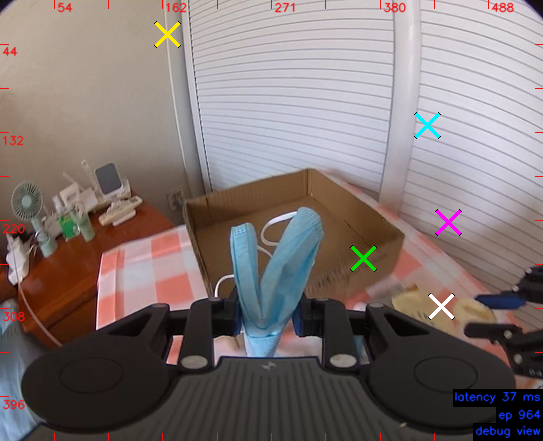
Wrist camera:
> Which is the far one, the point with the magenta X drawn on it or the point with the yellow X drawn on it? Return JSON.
{"value": "point with the yellow X drawn on it"}
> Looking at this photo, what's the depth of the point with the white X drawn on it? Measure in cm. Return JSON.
{"value_cm": 28.5}
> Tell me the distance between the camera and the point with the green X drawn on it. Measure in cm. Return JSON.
{"value_cm": 27.3}
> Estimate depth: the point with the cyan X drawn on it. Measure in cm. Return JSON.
{"value_cm": 37.1}
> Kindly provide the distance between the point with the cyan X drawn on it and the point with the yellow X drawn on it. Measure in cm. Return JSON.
{"value_cm": 90.6}
